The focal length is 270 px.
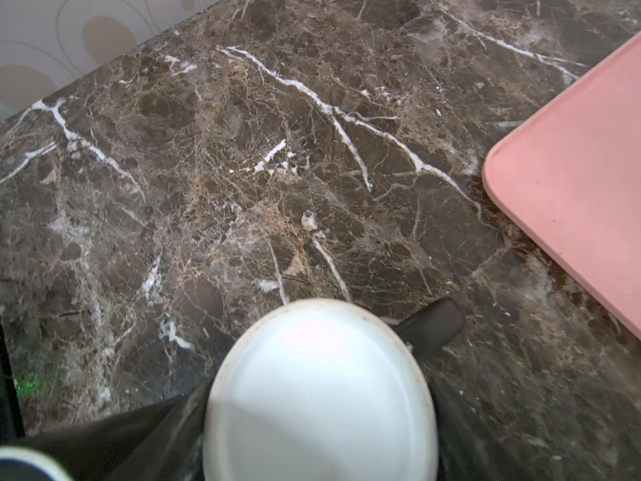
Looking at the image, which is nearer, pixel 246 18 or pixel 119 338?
pixel 119 338

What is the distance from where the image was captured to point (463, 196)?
0.210 meters

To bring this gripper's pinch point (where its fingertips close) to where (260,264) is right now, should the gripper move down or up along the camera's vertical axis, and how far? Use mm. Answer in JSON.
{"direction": "up", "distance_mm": 32}

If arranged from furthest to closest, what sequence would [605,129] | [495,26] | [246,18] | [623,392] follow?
[246,18] → [495,26] → [605,129] → [623,392]

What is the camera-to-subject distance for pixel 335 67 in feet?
0.888

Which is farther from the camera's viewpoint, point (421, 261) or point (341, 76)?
point (341, 76)

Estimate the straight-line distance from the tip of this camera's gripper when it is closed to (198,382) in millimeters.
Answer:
124

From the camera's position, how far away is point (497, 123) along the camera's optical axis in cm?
23.1

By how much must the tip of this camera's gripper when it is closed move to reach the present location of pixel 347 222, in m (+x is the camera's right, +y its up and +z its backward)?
(0.021, 0.063, -0.116)

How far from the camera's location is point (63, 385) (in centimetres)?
18.7

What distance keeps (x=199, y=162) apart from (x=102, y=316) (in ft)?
0.449

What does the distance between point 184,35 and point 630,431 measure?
490 millimetres

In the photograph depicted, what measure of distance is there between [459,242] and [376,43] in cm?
21.4

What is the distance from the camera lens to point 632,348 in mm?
165

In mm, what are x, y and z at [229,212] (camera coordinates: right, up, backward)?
(-75, 22, -223)

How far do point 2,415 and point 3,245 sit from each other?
0.428 ft

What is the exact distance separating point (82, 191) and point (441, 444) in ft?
1.032

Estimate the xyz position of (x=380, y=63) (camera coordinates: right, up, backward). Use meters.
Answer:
(0.060, 0.165, -0.267)

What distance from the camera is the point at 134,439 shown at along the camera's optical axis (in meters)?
0.113

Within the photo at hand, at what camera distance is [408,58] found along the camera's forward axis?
0.874 ft

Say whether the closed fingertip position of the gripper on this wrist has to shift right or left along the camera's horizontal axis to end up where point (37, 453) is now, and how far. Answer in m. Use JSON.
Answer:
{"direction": "left", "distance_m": 0.091}

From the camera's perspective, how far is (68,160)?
10.13 inches

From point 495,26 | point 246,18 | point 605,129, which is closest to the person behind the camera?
point 605,129

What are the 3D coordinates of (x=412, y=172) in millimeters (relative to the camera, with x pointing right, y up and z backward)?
(76, 53, -221)

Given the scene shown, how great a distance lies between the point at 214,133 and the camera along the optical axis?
25.4 cm

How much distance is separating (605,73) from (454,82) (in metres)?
0.127

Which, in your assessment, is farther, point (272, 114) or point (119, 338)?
point (272, 114)
